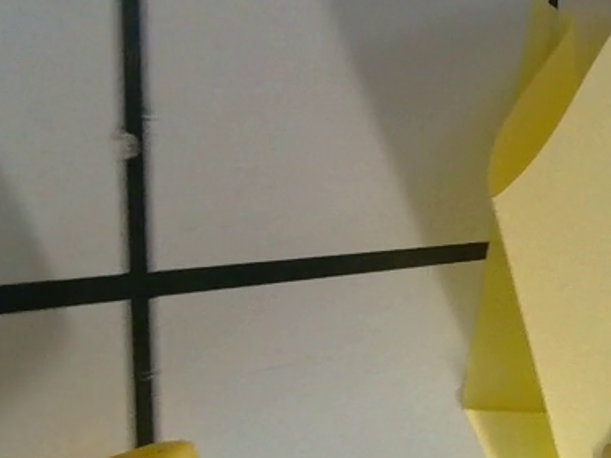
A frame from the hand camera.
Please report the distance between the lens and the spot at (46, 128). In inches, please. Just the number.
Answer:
3.6
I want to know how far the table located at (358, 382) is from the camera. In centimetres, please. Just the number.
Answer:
12.4
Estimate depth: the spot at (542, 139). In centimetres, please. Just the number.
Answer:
14.7
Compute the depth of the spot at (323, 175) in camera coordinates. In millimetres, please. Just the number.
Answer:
116
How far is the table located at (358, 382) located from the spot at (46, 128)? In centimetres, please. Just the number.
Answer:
7.0
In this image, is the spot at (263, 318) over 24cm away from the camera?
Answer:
Nope.
